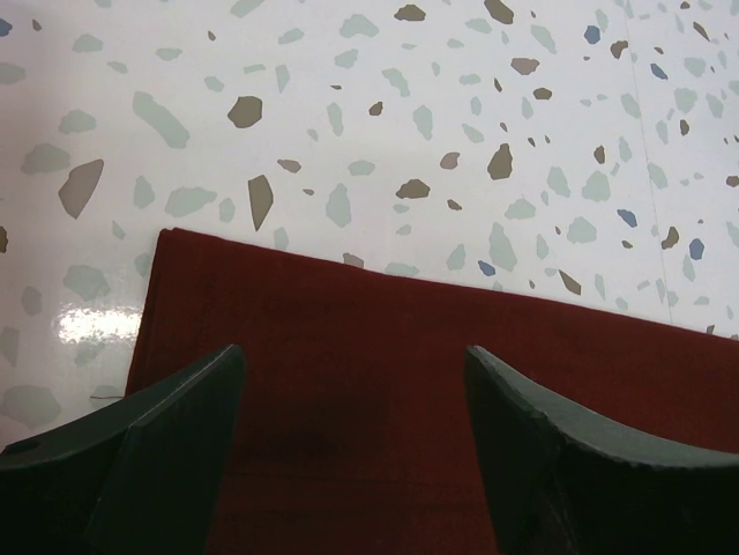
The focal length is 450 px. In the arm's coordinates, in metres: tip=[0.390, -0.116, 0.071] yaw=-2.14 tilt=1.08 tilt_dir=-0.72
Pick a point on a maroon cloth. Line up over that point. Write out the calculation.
Maroon cloth: at (381, 370)
Going straight down, the gripper lands at: (323, 362)
Gap right in the image ≈ 0.027 m
Gap up in the image ≈ -0.004 m
Image right, in the arm's axes = (cos(yaw), sin(yaw)) = (cos(-2.14), sin(-2.14)) = (-0.539, -0.842)
Image up, in the arm's axes = (-sin(yaw), cos(yaw)) = (0.842, -0.539)
Move = gap right × image right + gap up × image up = 0.027 × (-0.539, -0.842) + (-0.004) × (0.842, -0.539) = (-0.018, -0.021) m
Goal = tip + move = (0.390, -0.116) + (-0.018, -0.021) = (0.372, -0.137) m
Length of the move = √((-0.018)² + (-0.021)²) = 0.028 m
Lined up already (within 0.02 m)? 0.028 ≥ 0.02, so no
